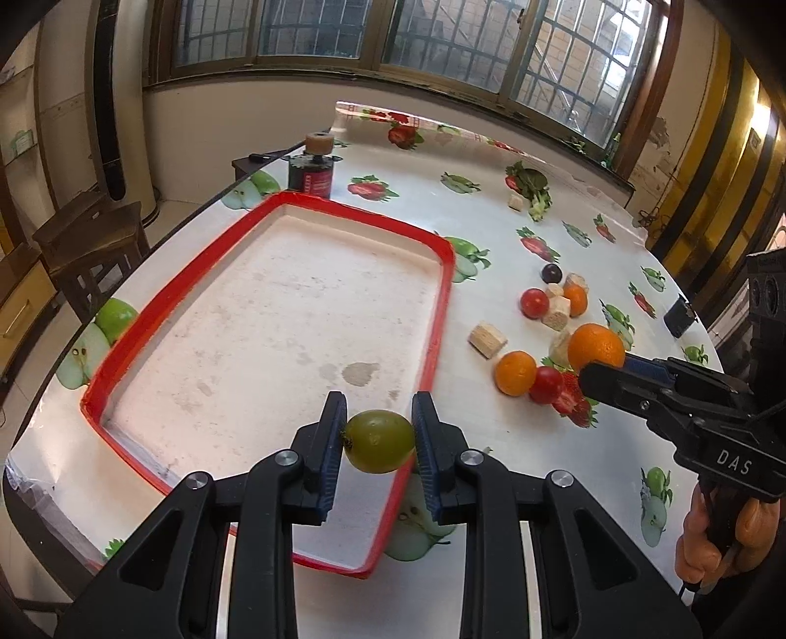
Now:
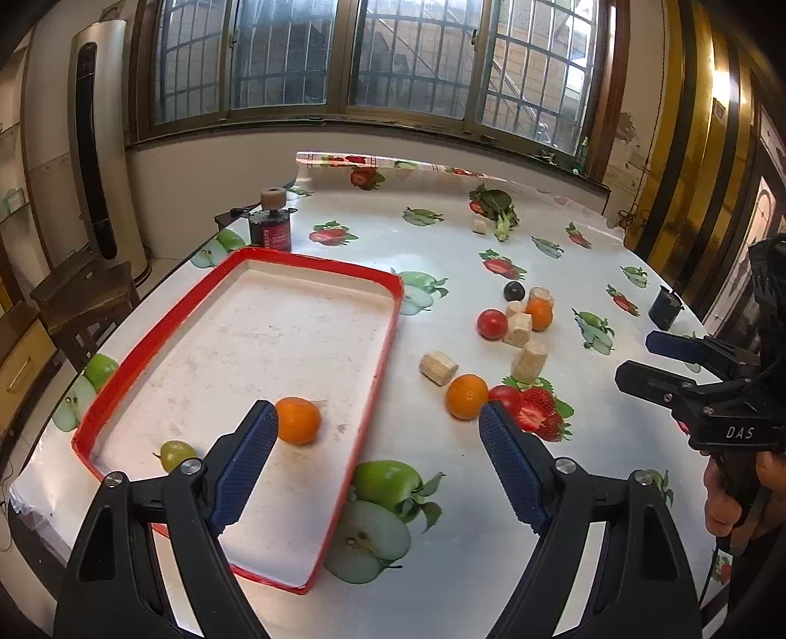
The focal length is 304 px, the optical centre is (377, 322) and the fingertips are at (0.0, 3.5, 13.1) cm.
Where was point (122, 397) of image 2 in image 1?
[141, 349]
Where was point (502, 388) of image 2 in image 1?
[546, 368]
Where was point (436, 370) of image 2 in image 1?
[488, 342]
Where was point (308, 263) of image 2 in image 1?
[354, 215]
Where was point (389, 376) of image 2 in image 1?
[441, 344]
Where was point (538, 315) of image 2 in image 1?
[575, 301]
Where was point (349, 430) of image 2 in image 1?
[401, 397]
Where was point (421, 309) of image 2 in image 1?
[466, 278]
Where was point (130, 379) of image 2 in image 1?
[152, 328]
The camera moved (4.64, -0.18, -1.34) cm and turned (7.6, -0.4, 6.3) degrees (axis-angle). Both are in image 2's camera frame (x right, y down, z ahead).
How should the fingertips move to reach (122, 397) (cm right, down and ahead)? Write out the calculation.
Same point in image 1: (141, 349)
Lens distortion: too large to triangulate
Depth by eye ≈ 18.3 cm
Right of the camera ≈ -21.7 cm
Down from the camera ≈ 6.4 cm
From the fingertips = (right, down, depth) - fingertips = (-21.7, 6.4, 18.3) - (0.0, 3.5, 13.1) = (-21.7, 2.9, 5.2) cm
Would the fingertips close on that exact spot? no
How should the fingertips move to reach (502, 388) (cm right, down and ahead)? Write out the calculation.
Same point in image 1: (546, 368)
Lens distortion: too large to triangulate
Depth by eye ≈ 22.7 cm
Right of the camera ≈ 10.1 cm
Down from the camera ≈ 5.3 cm
From the fingertips = (right, down, depth) - fingertips = (10.1, 5.3, 22.7) - (0.0, 3.5, 13.1) = (10.1, 1.8, 9.6) cm
Would the fingertips close on that exact spot? no
